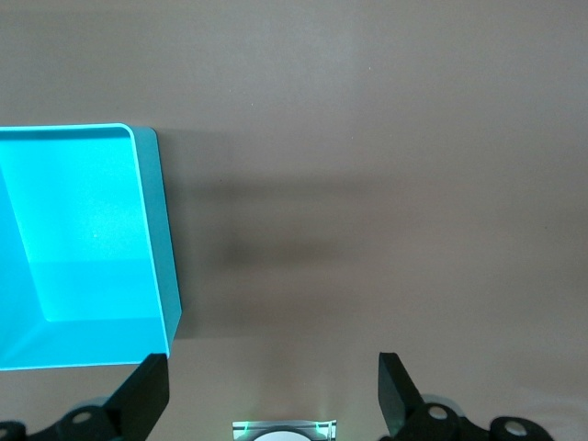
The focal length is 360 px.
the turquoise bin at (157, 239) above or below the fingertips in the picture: Above.
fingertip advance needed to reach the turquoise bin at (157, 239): 31 cm.
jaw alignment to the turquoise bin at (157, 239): Left: 18 cm; up: 1 cm.
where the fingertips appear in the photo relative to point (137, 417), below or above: Above.
